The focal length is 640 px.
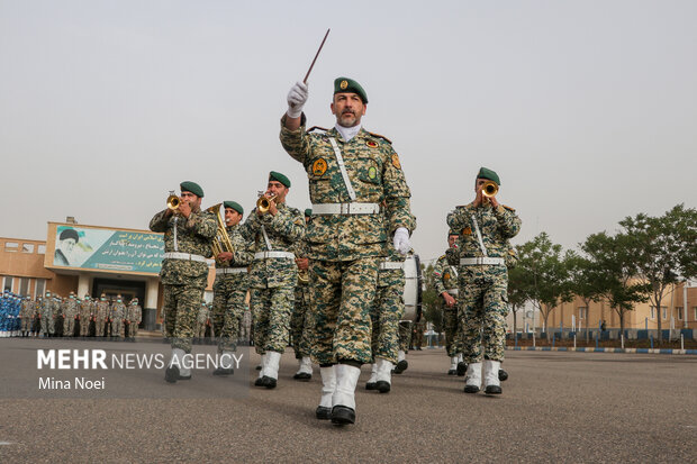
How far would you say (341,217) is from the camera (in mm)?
4703

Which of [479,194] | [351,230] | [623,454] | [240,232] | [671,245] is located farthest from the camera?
[671,245]

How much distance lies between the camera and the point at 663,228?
34375 mm

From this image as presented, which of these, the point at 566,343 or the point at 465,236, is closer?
the point at 465,236

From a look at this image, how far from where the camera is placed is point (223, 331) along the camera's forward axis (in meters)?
9.12

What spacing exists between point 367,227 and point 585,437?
2.01 m

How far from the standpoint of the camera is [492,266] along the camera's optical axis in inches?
281

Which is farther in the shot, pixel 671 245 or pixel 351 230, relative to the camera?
pixel 671 245

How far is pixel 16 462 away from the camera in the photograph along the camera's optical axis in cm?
288

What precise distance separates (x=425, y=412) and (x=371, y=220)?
62.1 inches

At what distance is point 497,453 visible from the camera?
3406mm

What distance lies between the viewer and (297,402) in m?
5.43

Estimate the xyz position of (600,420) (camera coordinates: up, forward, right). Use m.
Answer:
(-1.42, 4.77, 1.89)

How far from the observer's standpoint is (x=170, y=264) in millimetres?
7594

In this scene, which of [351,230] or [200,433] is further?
[351,230]

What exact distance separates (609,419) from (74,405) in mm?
4036

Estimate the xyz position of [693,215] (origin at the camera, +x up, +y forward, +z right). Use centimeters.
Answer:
(90, 3388, 1834)

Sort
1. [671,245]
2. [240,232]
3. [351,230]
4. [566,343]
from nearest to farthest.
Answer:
[351,230], [240,232], [671,245], [566,343]

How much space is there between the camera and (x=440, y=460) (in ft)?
10.4

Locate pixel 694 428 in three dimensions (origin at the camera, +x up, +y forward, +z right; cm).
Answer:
(-137, 443, 241)

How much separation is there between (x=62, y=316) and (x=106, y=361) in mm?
21822

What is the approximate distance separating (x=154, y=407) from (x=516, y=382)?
5.18 m

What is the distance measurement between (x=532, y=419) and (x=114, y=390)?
3.60 meters
